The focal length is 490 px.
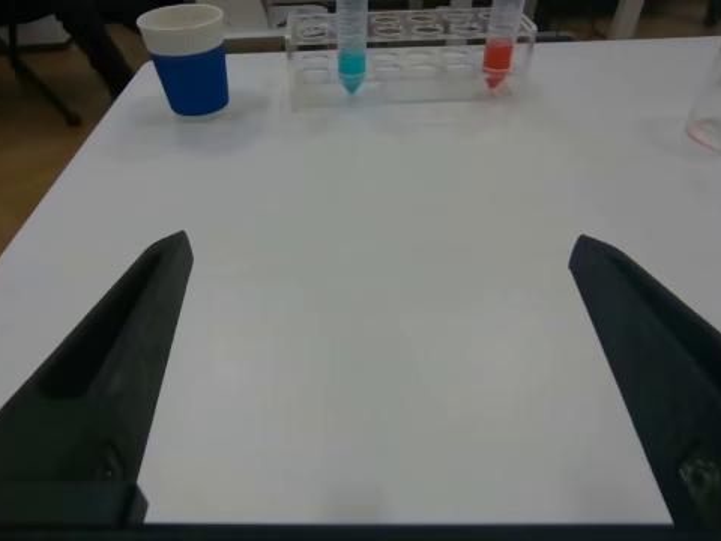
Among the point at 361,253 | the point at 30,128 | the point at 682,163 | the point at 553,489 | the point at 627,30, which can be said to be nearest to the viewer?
the point at 553,489

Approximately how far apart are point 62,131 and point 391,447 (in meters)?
2.246

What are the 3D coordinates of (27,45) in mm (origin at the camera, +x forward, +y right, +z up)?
(2704, -1924, 1298)

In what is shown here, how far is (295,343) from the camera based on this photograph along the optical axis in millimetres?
287

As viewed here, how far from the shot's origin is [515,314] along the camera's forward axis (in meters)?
0.303

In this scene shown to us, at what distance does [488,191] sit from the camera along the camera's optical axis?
397mm

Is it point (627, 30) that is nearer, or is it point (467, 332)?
point (467, 332)

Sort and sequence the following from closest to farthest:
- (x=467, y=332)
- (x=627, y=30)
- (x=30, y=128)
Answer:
(x=467, y=332) < (x=627, y=30) < (x=30, y=128)

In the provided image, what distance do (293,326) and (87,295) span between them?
0.465 feet

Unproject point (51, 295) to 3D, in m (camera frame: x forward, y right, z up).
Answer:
(0.313, -0.205, -0.016)

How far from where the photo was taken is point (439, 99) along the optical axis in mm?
515

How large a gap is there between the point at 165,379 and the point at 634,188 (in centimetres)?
37.9

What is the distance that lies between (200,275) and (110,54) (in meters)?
2.023

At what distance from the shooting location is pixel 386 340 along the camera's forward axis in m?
0.289

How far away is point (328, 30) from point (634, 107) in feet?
1.069

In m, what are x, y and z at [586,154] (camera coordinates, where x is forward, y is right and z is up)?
(0.439, 0.202, 0.104)

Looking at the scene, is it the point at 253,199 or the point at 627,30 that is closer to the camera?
the point at 253,199

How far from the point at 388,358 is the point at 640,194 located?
263 mm

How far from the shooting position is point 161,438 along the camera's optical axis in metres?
0.244

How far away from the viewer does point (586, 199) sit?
0.390 m

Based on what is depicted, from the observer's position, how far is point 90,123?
6.613ft

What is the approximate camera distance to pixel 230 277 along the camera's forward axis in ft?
1.072

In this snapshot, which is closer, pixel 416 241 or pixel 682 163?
pixel 416 241
